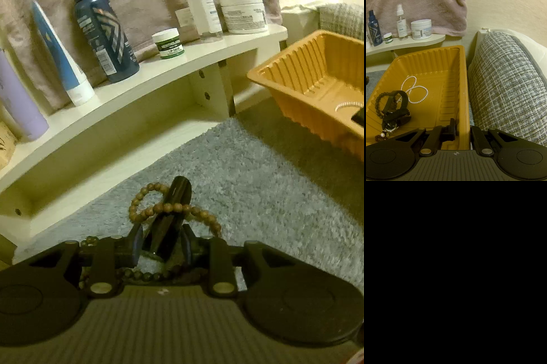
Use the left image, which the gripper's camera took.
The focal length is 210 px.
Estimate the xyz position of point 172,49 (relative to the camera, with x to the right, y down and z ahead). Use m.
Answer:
(-0.008, -0.150, 0.202)

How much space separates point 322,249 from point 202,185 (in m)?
0.122

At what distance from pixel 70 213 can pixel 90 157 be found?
0.092 meters

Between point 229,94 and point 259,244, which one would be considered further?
point 229,94

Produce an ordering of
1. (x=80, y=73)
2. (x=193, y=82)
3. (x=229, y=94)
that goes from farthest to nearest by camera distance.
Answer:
(x=193, y=82)
(x=229, y=94)
(x=80, y=73)

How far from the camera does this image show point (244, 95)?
292 millimetres

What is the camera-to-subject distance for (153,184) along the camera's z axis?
210 mm

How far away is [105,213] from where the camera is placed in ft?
0.678

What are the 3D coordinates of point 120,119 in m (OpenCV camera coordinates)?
(-0.085, -0.089, 0.276)

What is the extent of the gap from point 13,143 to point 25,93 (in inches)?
2.98

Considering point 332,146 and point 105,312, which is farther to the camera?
point 332,146

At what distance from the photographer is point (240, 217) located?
0.164 metres

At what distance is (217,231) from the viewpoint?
0.523 feet

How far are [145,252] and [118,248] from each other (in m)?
0.072

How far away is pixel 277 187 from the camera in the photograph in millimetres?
171

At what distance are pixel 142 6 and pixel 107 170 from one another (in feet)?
0.728

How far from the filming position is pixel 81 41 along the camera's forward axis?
17.0 cm

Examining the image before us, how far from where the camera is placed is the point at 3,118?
18.4 cm

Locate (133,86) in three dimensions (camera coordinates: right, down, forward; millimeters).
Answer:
(-44, -89, 176)

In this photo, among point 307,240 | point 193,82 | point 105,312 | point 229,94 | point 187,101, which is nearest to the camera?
point 105,312

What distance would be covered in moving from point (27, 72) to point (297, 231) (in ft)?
1.018

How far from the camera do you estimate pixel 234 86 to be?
304 mm

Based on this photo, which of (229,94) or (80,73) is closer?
(80,73)
